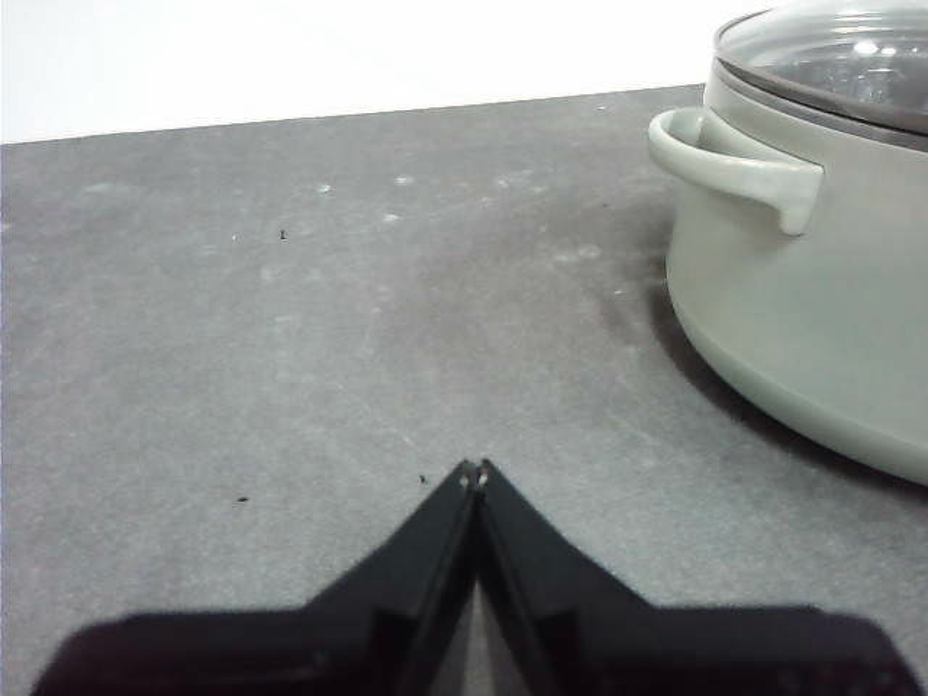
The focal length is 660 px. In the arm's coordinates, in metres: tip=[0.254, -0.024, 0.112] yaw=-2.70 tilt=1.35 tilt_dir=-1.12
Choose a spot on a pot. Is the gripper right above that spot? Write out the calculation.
Pot: at (812, 319)
Spot straight below the gripper: below the image
Offset right in the image ≈ 0.119 m
Offset up in the image ≈ 0.107 m
Image right, in the arm's axes = (cos(yaw), sin(yaw)) = (cos(-2.70), sin(-2.70)) = (-0.904, -0.427)
Image up, in the arm's axes = (-sin(yaw), cos(yaw)) = (0.427, -0.904)
Move = offset right · image right + offset up · image up = 0.119 · (-0.904, -0.427) + 0.107 · (0.427, -0.904) = (-0.062, -0.148) m
Target = tip + move = (0.254, -0.024) + (-0.062, -0.148) = (0.192, -0.172) m
Length of the move = √((-0.062)² + (-0.148)²) = 0.160 m
Lined up (within 0.02 m)? 0.160 ≥ 0.02, so no
